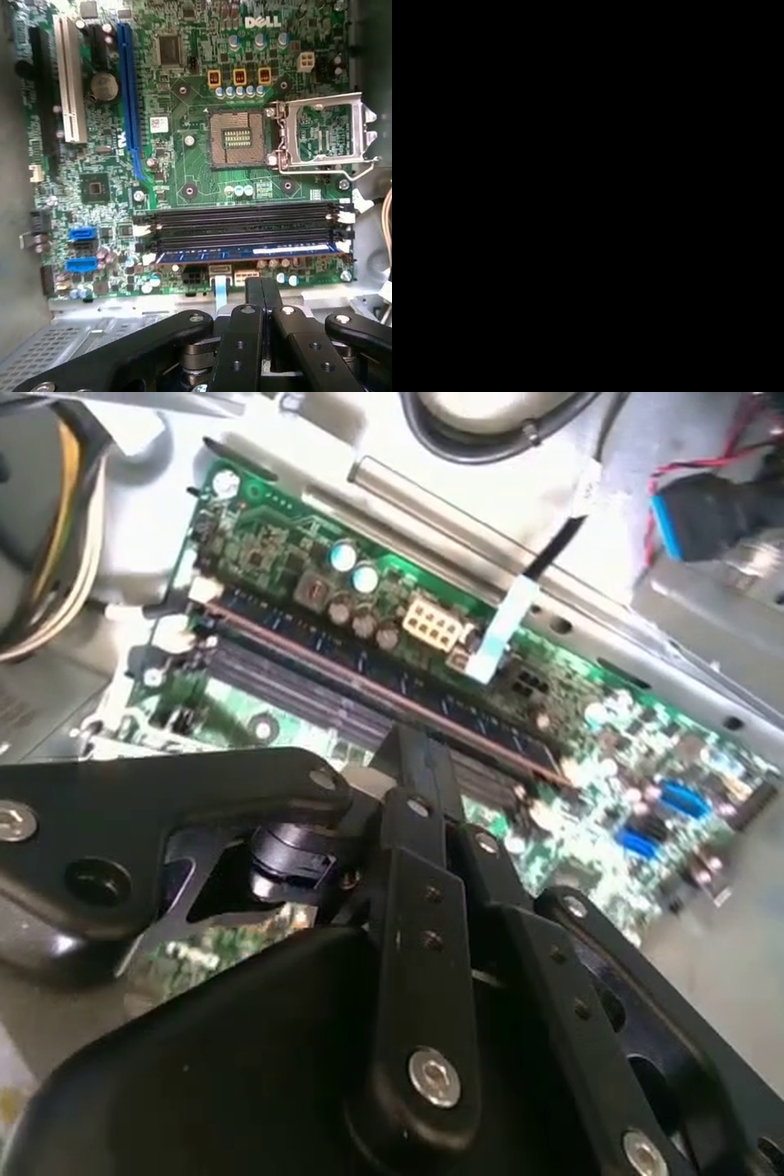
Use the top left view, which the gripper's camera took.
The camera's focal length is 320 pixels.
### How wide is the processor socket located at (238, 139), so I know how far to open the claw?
4.0 cm.

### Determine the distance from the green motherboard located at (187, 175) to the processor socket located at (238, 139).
4.7 cm.

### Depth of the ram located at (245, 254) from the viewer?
23.2 cm.

